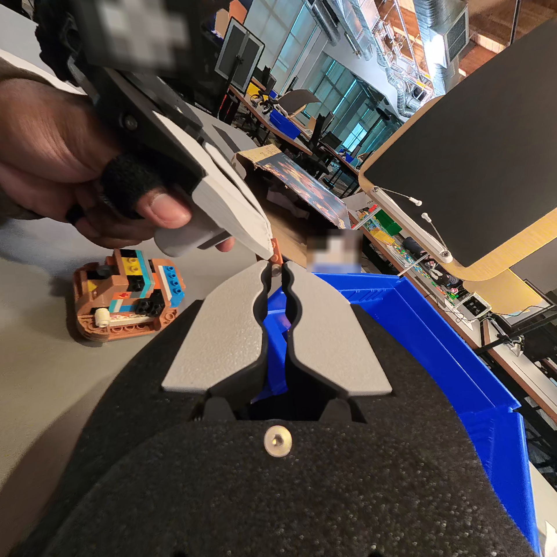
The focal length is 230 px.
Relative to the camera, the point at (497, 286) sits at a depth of 1406mm.
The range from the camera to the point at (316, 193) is 530mm.
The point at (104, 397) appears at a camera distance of 61mm.
